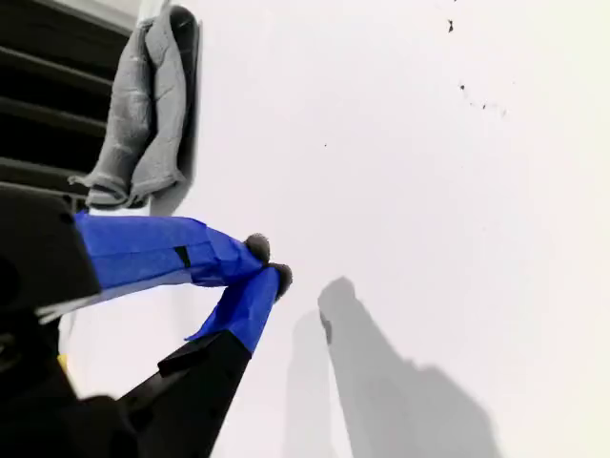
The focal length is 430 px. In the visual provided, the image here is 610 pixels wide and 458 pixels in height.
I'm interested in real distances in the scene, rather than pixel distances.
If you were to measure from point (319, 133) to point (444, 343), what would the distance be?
96 mm

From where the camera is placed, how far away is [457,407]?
10.6 cm

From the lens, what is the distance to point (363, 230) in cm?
14.4

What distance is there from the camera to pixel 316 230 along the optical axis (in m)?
0.17

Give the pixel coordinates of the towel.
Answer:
(143, 115)

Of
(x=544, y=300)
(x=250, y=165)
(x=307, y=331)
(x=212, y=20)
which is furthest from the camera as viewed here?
(x=212, y=20)

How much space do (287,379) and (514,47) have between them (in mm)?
134

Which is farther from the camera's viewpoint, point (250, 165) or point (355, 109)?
point (250, 165)

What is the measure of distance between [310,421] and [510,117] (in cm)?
11.7

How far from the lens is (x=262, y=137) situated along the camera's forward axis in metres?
0.21

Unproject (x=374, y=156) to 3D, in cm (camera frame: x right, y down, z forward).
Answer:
(2.2, -2.4, 14.4)

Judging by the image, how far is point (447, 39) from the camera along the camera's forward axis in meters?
0.12

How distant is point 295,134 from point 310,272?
6.3 cm

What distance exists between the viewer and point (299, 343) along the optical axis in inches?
6.48

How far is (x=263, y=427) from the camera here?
0.18m

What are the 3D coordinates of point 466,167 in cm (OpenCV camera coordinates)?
(4.2, -1.6, 11.4)

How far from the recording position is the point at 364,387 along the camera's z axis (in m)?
0.13

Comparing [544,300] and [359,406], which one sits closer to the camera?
[544,300]
